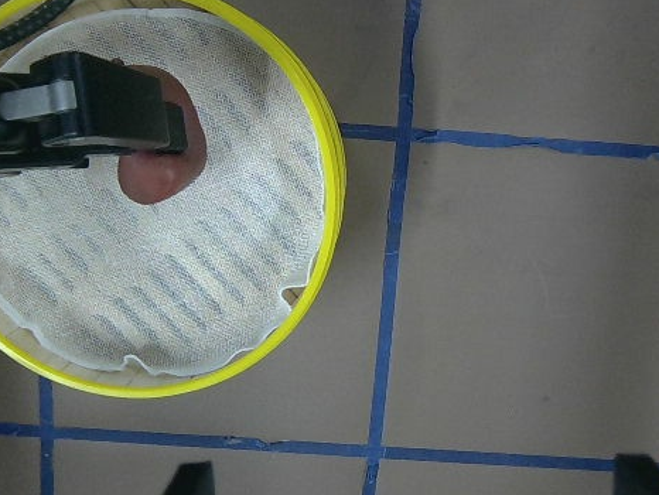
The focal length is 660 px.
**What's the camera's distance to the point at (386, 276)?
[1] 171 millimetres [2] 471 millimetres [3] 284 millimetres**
2

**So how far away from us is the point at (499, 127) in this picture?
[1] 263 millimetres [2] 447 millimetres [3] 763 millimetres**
2

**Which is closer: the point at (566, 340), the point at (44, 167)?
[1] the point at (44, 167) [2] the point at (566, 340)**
1

